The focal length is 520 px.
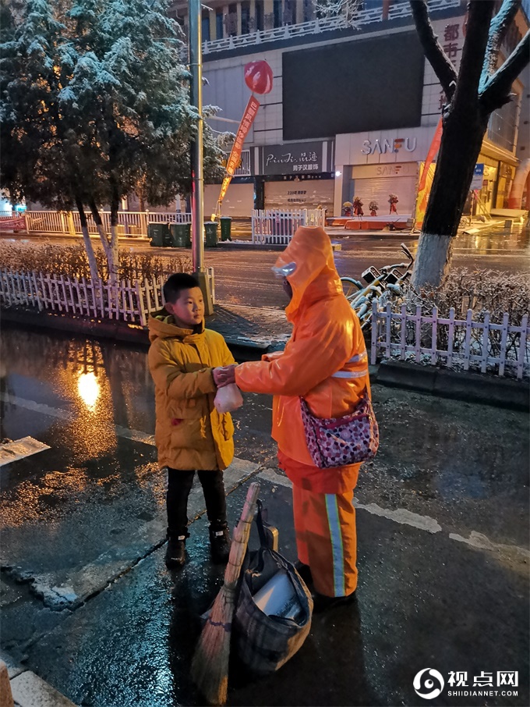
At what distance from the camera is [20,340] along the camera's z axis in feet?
26.7

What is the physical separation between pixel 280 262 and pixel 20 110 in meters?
7.18

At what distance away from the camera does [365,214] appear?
2972 cm

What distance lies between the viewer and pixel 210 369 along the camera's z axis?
8.47 ft

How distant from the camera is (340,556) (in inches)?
98.6

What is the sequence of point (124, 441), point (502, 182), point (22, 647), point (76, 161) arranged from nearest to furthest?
point (22, 647) → point (124, 441) → point (76, 161) → point (502, 182)

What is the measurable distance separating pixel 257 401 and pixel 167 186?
4.94m

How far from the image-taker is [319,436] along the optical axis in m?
2.34

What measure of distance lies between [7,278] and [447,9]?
2454 cm

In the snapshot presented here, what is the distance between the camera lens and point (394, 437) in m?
4.63

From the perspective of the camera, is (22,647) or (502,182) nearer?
(22,647)

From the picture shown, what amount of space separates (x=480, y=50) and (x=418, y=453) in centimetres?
491

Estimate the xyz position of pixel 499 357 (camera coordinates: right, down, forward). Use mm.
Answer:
(2455, 37, 5422)

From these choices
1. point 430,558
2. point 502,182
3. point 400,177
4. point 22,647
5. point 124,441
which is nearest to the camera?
point 22,647

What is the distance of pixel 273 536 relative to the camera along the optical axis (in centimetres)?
238

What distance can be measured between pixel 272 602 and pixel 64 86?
8.06 metres

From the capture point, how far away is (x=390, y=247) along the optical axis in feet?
60.8

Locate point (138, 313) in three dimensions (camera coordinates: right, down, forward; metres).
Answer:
(-1.98, -0.63, 8.07)

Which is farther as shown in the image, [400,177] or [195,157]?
[400,177]

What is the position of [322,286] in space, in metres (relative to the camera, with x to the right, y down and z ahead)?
(0.26, -0.30, 2.32)

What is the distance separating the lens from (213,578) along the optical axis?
289 cm

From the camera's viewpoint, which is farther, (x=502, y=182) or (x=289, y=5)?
(x=502, y=182)

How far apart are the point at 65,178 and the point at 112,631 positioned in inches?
276
